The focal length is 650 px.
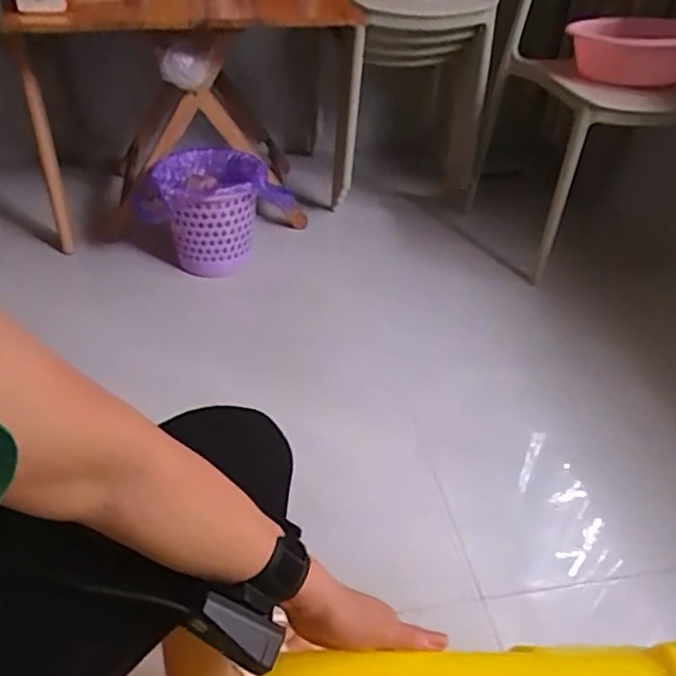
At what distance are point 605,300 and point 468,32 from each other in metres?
0.67

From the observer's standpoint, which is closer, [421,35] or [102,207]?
[421,35]

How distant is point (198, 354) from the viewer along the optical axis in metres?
1.51

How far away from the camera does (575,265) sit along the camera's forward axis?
5.024 feet

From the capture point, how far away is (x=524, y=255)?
1.49m

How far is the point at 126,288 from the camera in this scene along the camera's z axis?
1500 millimetres

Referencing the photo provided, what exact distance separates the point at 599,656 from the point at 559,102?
4.020 ft

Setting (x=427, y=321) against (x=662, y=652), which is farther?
(x=427, y=321)

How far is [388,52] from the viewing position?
140.2cm

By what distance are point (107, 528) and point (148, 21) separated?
1.13 metres

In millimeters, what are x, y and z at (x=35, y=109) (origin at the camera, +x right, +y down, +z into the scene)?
(-596, -451, 1285)

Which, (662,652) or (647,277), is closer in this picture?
(662,652)

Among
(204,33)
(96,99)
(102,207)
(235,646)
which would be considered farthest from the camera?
(102,207)

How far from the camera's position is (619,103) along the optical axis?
1301 millimetres

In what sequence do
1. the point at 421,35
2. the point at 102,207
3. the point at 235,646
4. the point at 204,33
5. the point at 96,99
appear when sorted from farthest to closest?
the point at 102,207
the point at 96,99
the point at 421,35
the point at 204,33
the point at 235,646

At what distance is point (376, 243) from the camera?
168.5 centimetres

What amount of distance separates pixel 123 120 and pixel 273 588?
4.705 ft

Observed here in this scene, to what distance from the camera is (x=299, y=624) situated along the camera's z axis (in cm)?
49.5

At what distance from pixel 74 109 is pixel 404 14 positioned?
87.2cm

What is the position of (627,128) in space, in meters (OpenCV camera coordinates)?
(0.612, -0.443, 1.379)

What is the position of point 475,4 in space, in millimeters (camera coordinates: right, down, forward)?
(286, -692, 1355)

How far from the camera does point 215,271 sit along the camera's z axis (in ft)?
4.69

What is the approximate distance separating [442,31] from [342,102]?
10.55 inches
